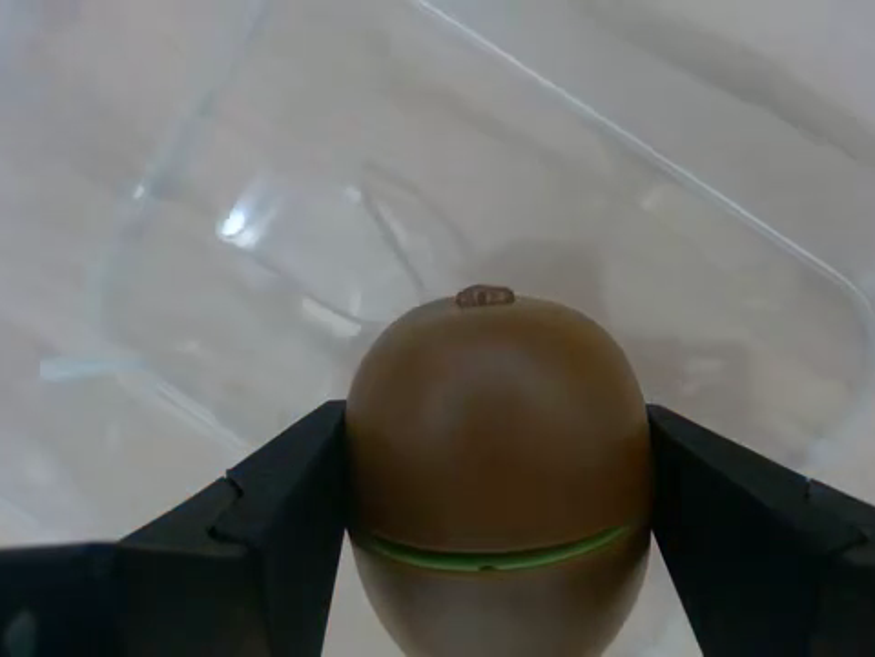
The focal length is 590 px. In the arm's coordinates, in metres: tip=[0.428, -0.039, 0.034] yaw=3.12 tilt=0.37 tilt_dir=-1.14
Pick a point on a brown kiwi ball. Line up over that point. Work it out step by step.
Brown kiwi ball: pixel (498, 429)
Going straight down, the gripper lands at: (507, 437)
Error right in the picture: about 0.001 m
Error up in the picture: about 0.005 m
Picture right, in the arm's axes = (cos(yaw), sin(yaw)) = (cos(3.12), sin(3.12)) = (-1.000, 0.022)
Picture up, in the arm's axes = (-sin(yaw), cos(yaw)) = (-0.022, -1.000)
Move = error right * picture right + error up * picture up = 0.001 * (-1.000, 0.022) + 0.005 * (-0.022, -1.000) = (-0.001, -0.005) m
Goal = tip + move = (0.428, -0.039) + (-0.001, -0.005) = (0.427, -0.044) m
Distance to move = sqrt((-0.001)^2 + (-0.005)^2) = 0.005 m
Already lined up (within 0.02 m)? 0.005 < 0.02, so yes
